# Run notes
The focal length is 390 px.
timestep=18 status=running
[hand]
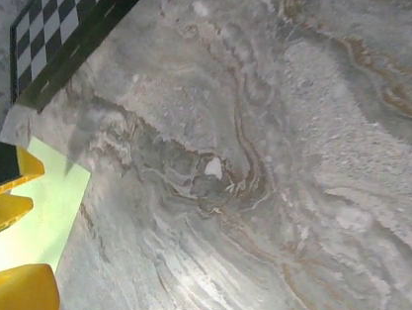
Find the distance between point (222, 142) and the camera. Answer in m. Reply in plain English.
Depth: 0.342 meters.
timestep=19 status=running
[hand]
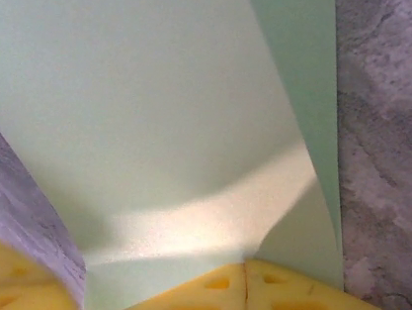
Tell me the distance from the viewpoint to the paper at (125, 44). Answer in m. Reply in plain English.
Roughly 0.095 meters from the viewpoint.
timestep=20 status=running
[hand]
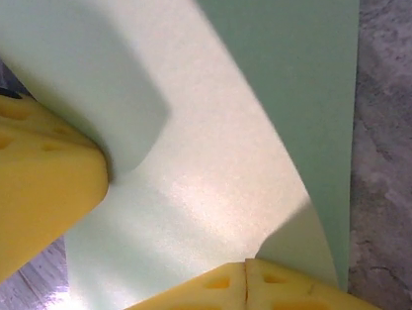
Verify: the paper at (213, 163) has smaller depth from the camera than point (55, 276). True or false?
True.
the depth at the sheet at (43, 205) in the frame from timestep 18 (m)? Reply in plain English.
Depth: 0.544 meters.
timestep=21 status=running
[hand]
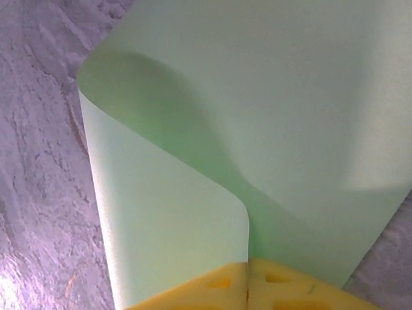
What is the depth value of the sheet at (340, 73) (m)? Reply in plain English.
Roughly 0.087 meters.
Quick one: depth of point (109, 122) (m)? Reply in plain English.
Approximately 0.128 meters.
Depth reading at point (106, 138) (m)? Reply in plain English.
Approximately 0.129 meters.
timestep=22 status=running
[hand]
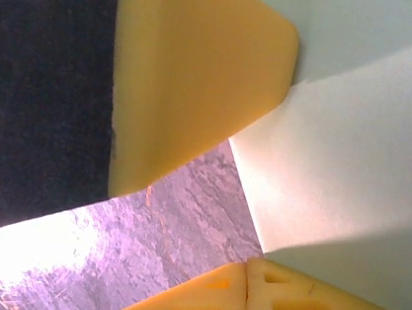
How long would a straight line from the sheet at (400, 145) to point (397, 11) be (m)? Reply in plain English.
Straight line: 0.023 meters.
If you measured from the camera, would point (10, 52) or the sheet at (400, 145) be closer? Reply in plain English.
Point (10, 52), by the look of it.
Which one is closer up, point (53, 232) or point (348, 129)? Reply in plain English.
Pretty sure it's point (348, 129).
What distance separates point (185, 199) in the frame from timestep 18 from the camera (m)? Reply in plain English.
It's roughly 0.358 meters from the lens.
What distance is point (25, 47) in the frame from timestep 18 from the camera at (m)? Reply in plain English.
Approximately 0.614 meters.
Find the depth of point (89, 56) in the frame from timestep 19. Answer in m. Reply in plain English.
Depth: 0.106 meters.
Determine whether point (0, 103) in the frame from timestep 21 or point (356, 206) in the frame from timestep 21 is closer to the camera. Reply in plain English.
point (356, 206) in the frame from timestep 21
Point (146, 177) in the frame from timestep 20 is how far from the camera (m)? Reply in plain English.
About 0.107 meters.
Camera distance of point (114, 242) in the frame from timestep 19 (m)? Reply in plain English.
Estimated at 0.131 meters.
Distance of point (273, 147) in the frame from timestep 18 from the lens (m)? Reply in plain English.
Depth: 0.303 meters.
